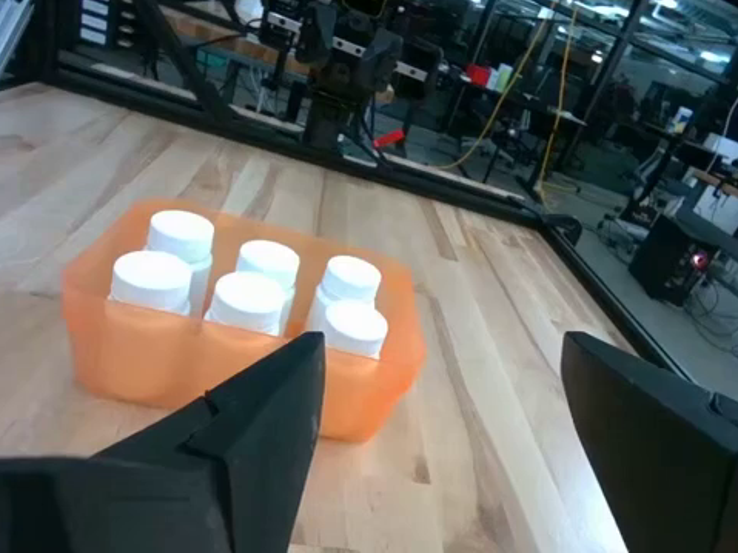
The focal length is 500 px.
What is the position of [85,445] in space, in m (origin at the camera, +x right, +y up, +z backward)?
(-0.134, -0.081, -0.248)

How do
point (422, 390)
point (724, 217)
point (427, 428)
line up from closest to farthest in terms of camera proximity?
point (427, 428)
point (422, 390)
point (724, 217)

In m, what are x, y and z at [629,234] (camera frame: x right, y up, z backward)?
(1.993, 0.318, -3.694)

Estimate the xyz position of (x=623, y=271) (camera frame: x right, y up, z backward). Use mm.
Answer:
(1769, 32, -3362)

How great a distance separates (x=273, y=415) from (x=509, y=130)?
4.045m

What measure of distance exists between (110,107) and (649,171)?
3950 mm

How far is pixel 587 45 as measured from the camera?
3.634 metres

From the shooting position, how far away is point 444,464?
0.302 meters

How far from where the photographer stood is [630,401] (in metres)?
0.077

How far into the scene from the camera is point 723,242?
300.6 centimetres

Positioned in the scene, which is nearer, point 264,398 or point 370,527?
point 264,398

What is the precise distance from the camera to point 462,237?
65.1 cm

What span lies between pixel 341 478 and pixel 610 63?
4.209 m

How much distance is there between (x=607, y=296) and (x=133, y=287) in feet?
1.746

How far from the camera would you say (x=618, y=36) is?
3583 millimetres

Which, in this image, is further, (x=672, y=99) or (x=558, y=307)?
(x=672, y=99)

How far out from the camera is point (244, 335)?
245 mm

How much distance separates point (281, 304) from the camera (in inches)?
10.48

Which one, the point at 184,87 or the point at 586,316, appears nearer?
the point at 586,316

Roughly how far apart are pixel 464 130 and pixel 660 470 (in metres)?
4.010

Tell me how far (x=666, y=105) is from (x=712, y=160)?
2.409 ft

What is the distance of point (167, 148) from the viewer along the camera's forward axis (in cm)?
59.9

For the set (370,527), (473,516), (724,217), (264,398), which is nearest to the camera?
(264,398)
